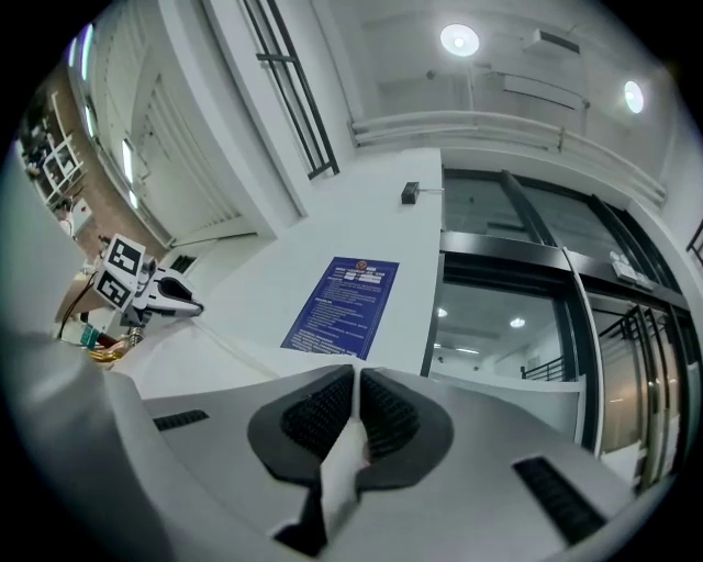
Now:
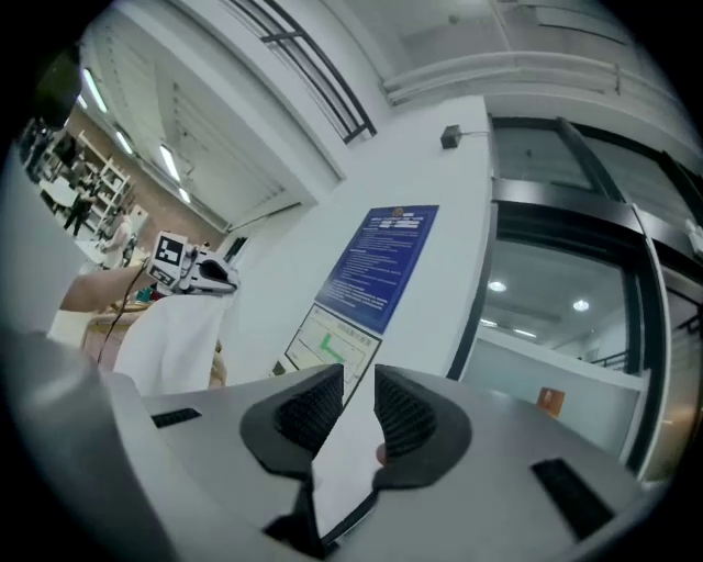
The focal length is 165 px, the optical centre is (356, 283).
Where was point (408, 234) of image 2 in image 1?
[371, 289]
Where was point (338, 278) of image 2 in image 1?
[305, 328]
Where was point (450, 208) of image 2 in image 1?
[408, 264]
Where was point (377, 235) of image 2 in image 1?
[341, 286]
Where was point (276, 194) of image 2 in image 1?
[230, 218]
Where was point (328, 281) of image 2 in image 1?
[294, 330]
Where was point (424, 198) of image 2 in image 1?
[384, 253]
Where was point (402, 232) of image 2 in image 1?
[366, 286]
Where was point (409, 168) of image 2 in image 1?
[370, 218]
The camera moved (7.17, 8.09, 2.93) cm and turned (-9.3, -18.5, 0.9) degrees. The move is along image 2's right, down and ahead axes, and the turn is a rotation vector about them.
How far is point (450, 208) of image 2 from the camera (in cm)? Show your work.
Same point in image 1: (408, 264)
Lens distortion: too large to triangulate
Depth ≈ 47.3 cm
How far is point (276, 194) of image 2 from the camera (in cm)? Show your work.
Same point in image 1: (230, 218)
Lens distortion: too large to triangulate
Depth ≈ 187.0 cm
